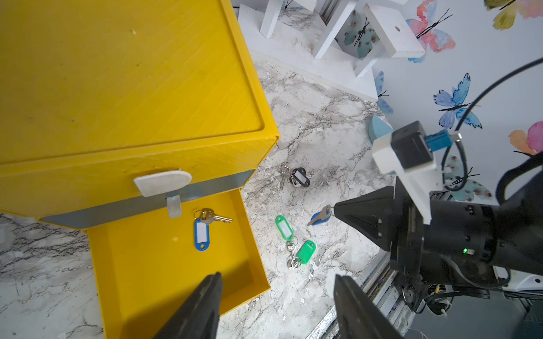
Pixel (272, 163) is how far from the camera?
roughly 419 millimeters
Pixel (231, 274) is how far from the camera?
roughly 318 millimeters
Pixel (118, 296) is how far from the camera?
roughly 261 millimeters
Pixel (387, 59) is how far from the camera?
roughly 627 millimeters
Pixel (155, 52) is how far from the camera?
roughly 155 millimeters
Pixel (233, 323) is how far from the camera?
roughly 297 millimeters
